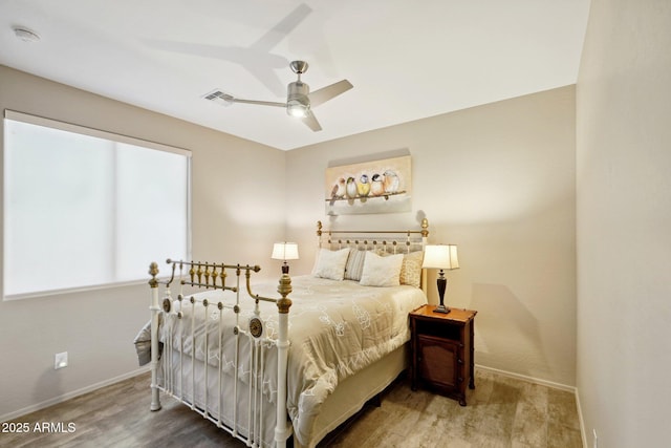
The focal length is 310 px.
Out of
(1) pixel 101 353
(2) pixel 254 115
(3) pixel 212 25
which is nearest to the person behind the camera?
(3) pixel 212 25

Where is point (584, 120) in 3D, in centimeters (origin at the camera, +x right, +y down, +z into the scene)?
(176, -73, 221)

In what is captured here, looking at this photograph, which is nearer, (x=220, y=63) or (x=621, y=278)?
(x=621, y=278)

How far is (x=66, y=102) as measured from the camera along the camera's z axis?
9.21ft

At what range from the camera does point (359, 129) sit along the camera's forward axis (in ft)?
13.5

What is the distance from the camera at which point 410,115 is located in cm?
362

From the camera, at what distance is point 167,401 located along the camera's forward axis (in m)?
2.64

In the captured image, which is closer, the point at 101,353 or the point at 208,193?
the point at 101,353

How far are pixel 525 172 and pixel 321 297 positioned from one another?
7.52ft

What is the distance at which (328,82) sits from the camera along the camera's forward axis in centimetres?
278

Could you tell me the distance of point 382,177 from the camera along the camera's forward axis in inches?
157

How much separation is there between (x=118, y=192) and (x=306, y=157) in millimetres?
2536

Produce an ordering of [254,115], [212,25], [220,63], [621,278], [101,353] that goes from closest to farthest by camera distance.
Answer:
[621,278] → [212,25] → [220,63] → [101,353] → [254,115]

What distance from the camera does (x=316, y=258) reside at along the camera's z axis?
447 centimetres

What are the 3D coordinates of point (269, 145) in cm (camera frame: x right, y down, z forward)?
(-100, -120, 479)

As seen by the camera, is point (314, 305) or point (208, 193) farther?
point (208, 193)

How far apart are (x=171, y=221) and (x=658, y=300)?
3871 millimetres

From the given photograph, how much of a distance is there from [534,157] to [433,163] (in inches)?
38.8

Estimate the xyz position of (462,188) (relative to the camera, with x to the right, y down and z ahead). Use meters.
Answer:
(1.38, -0.39, 3.41)

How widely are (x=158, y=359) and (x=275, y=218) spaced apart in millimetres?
2684

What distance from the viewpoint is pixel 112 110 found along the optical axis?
10.2 feet

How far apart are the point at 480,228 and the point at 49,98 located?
13.7 ft

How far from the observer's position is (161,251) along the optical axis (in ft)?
11.4
